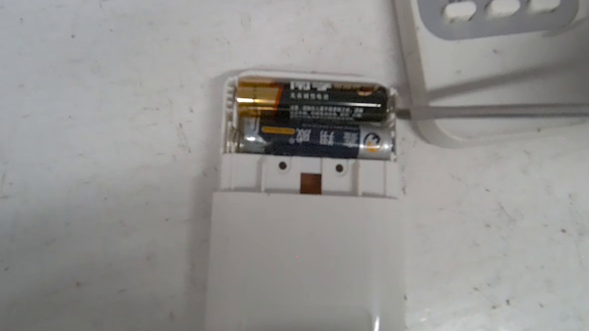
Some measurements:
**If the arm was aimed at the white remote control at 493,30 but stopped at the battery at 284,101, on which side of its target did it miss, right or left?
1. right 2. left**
2

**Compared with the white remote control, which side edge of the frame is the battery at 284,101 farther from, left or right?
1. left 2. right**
2

